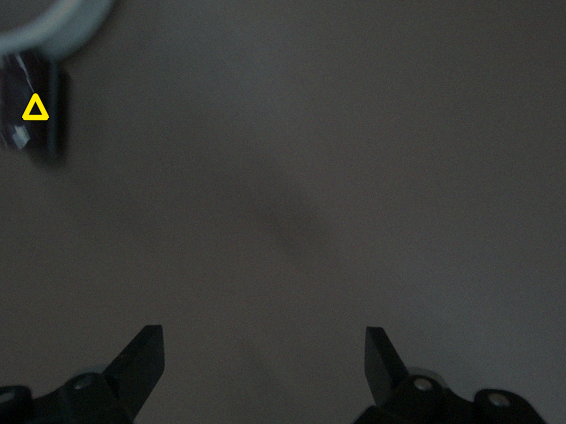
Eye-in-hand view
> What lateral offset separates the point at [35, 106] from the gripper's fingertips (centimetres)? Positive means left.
15.2
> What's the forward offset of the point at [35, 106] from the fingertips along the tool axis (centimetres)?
6.7
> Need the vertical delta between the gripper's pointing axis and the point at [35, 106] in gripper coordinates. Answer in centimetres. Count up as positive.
12.8
